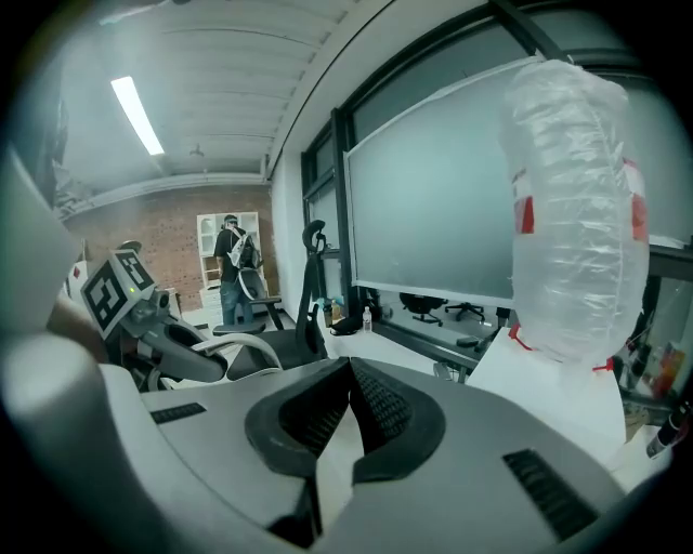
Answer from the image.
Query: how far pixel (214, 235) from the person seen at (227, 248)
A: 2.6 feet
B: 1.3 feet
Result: A
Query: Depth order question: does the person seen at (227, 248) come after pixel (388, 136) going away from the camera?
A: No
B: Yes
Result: B
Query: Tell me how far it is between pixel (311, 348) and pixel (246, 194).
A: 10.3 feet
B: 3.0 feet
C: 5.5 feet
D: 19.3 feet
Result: A
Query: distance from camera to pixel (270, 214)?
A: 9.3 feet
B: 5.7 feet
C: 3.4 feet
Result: A
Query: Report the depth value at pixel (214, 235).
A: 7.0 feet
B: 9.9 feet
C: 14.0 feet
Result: A
